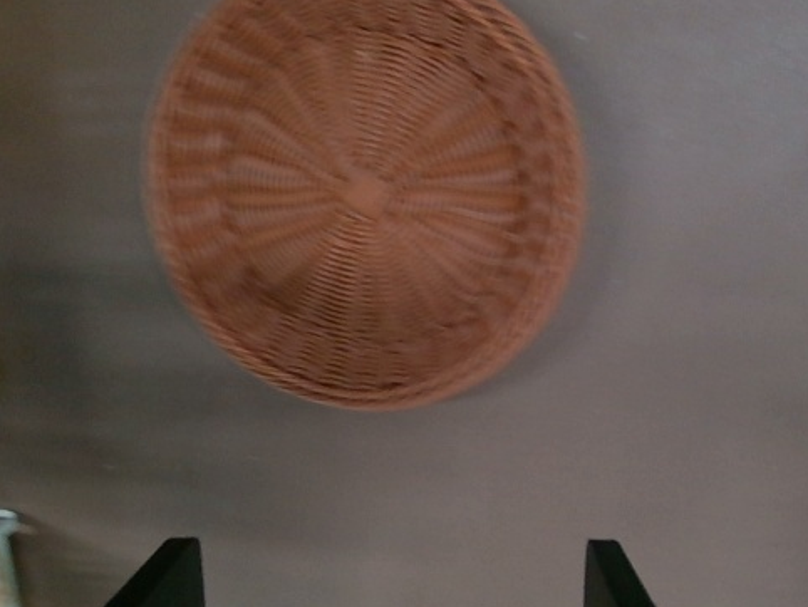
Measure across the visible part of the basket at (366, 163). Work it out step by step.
Actual span ≈ 29.2 cm
Edge pixels: (150, 178), (582, 178)
Span in pixels = 582 - 150 = 432 px
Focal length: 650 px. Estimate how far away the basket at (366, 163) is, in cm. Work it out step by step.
Distance from the camera = focal length * actual span / span in pixels = 650 * 29.2 / 432 = 43.9 cm
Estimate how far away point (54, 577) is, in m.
0.611
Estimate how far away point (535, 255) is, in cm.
43.9
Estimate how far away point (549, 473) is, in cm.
51.9
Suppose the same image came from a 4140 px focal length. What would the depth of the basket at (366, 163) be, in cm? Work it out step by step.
Distance from the camera = focal length * actual span / span in pixels = 4140 * 29.2 / 432 = 279.8 cm
